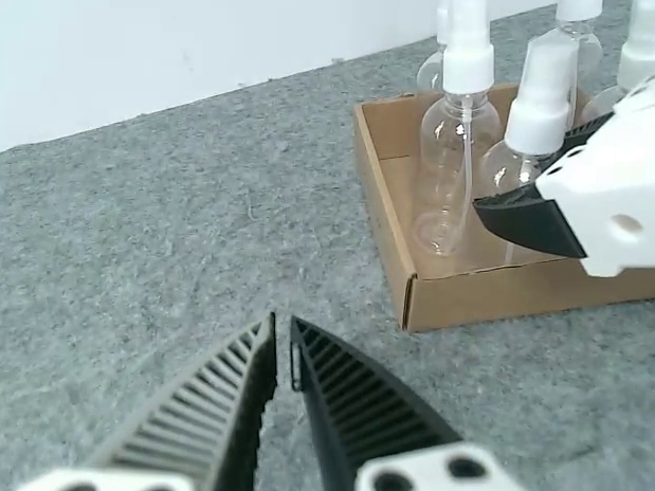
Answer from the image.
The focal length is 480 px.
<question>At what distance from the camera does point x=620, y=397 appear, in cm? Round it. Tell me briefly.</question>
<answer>Measured from the camera, point x=620, y=397 is 21 centimeters away.</answer>
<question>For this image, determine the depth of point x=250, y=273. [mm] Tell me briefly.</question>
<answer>In camera coordinates, point x=250, y=273 has a depth of 272 millimeters.</answer>
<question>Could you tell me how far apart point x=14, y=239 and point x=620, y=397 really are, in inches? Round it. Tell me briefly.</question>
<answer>The segment joining point x=14, y=239 and point x=620, y=397 has a length of 14 inches.</answer>
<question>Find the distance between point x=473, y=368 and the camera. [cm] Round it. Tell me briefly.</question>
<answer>Looking through the camera, point x=473, y=368 is about 23 centimeters away.</answer>
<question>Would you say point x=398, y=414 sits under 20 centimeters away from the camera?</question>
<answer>yep</answer>
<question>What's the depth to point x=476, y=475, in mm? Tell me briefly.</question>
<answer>The distance from the camera to point x=476, y=475 is 74 millimeters.</answer>
